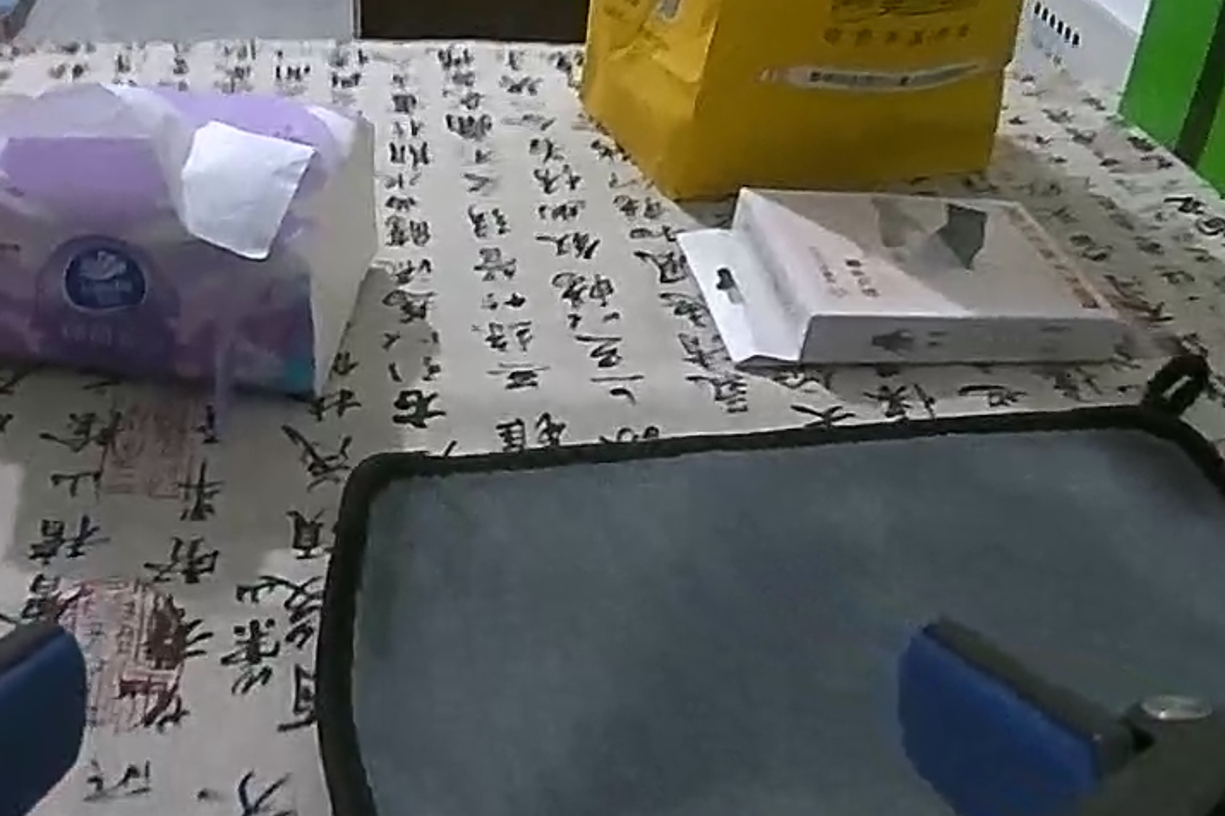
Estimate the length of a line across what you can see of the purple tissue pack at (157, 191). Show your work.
True size ≈ 9.2 cm
Edge pixels: (143, 376), (166, 89)
Size in pixels = √((166 - 143)² + (376 - 89)²) = 288 px
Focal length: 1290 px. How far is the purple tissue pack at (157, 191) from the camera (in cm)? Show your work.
Distance from the camera = focal length · true size / size in pixels = 1290 · 9.2 / 288 = 41.2 cm
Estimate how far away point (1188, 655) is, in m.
0.30
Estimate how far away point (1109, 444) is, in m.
0.39
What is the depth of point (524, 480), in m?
0.37
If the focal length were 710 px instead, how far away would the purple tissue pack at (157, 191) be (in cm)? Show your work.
Distance from the camera = focal length · true size / size in pixels = 710 · 9.2 / 288 = 22.7 cm
